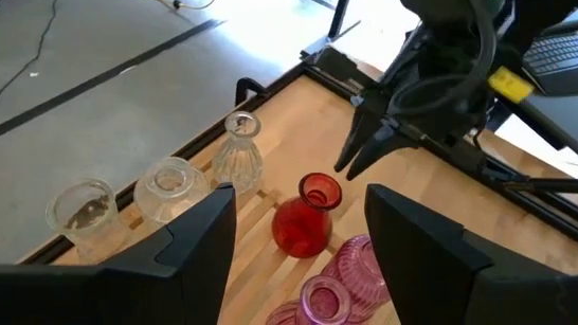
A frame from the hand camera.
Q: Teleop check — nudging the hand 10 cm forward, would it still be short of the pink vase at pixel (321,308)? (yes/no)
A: No.
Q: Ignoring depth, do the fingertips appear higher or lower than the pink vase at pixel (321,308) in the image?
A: Higher.
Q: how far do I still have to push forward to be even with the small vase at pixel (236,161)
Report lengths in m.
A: Approx. 0.266 m.
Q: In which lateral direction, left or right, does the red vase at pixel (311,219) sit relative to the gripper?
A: Right.
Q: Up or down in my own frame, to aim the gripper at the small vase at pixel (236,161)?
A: Down.
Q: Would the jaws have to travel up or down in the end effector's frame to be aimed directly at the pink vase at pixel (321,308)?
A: Down.
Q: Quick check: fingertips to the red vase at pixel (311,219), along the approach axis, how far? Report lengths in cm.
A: Approx. 23.5 cm.
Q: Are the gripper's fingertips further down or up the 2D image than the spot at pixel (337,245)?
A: Up.
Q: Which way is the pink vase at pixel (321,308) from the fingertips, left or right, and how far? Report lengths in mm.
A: Right 25 mm.
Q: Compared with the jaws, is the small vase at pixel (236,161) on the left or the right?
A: Left.
